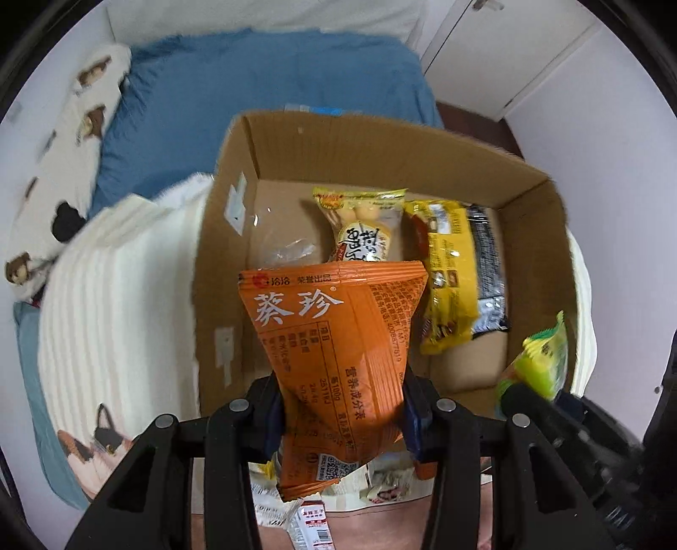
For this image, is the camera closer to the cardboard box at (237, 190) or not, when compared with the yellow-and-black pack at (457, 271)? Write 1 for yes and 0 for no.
1

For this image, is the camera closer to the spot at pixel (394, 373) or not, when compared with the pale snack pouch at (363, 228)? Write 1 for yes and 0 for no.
1

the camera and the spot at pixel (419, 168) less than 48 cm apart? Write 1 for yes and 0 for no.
1

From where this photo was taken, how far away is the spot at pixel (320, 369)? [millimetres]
83 mm

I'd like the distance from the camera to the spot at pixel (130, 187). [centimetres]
58.9 cm

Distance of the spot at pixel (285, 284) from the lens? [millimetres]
87 mm

